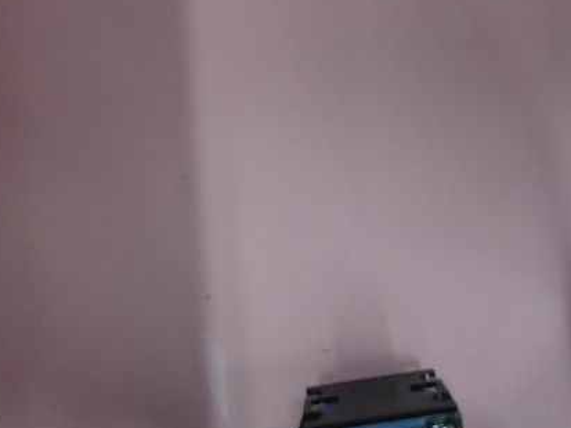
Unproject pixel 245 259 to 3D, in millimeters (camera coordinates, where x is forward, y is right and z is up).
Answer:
(160, -10, -11)

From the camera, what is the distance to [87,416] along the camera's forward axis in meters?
0.165

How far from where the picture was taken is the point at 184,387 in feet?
0.534

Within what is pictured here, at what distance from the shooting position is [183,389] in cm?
16.3

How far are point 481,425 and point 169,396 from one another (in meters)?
0.080

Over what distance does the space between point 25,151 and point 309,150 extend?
0.069 meters

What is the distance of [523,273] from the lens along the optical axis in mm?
156

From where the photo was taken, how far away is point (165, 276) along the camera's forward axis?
0.162 meters

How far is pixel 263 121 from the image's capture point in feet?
0.518

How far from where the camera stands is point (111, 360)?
0.164m

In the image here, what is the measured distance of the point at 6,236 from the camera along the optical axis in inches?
6.44

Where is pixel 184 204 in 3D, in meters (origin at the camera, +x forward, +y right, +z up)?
(0.160, -0.025, 0.002)

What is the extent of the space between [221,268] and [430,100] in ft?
0.215

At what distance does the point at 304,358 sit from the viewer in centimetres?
16.1

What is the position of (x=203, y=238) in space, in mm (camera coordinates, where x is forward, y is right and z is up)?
(160, -20, -6)

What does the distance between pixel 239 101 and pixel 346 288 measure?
0.052 m

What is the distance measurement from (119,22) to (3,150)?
0.042 meters

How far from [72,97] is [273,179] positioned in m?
0.052
